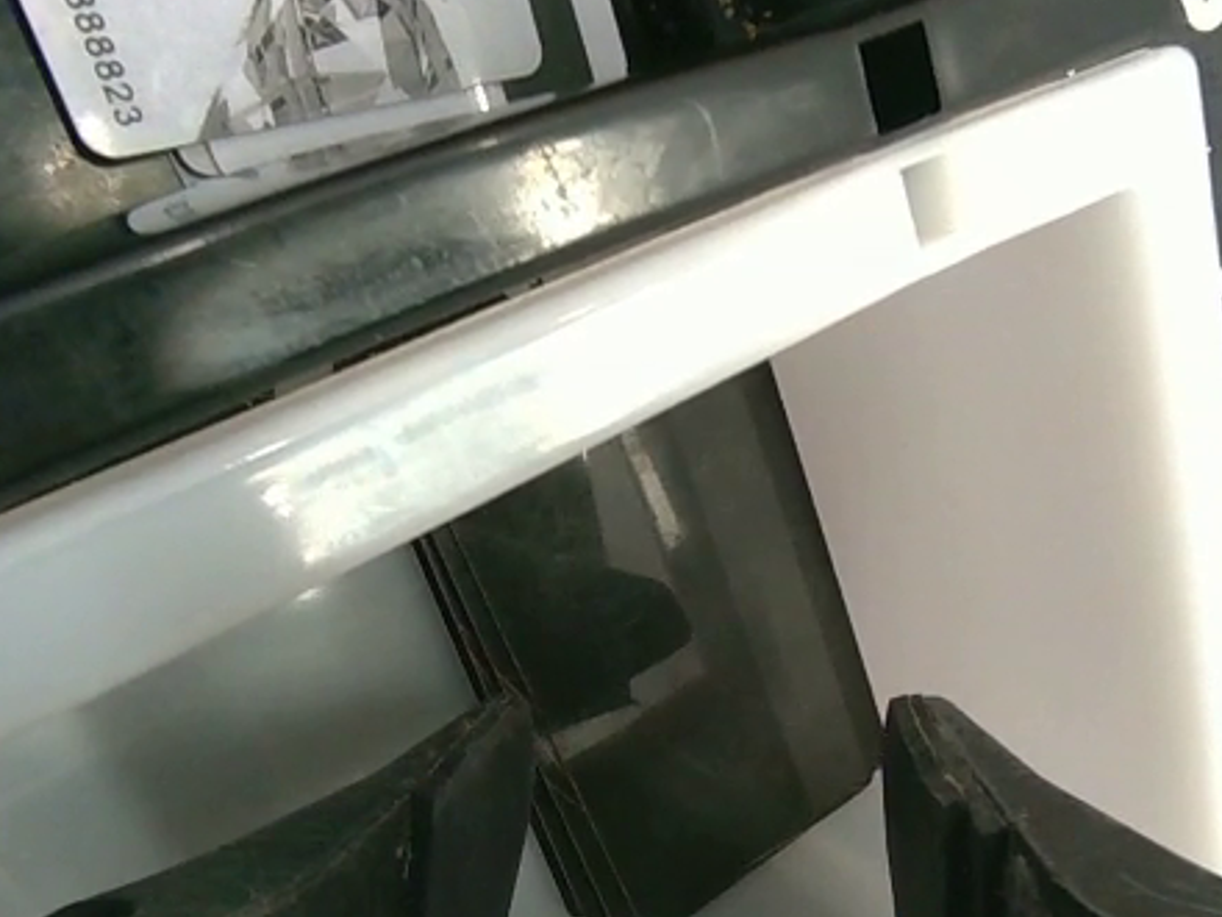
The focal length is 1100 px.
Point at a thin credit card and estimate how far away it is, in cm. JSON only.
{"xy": [187, 23], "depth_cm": 11.5}
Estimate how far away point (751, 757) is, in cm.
17.7
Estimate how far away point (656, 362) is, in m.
0.08
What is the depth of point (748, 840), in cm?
18.0
